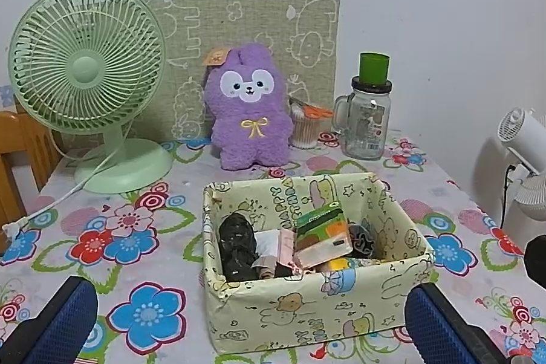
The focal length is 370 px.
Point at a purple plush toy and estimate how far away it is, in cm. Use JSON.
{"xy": [242, 90], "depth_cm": 61.0}
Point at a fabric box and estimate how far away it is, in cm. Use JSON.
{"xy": [316, 306], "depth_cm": 28.3}
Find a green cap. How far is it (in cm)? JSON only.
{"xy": [373, 66], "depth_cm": 58.4}
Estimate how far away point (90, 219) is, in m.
0.50
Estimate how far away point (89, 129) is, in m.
0.50
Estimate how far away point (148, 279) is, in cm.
40.4
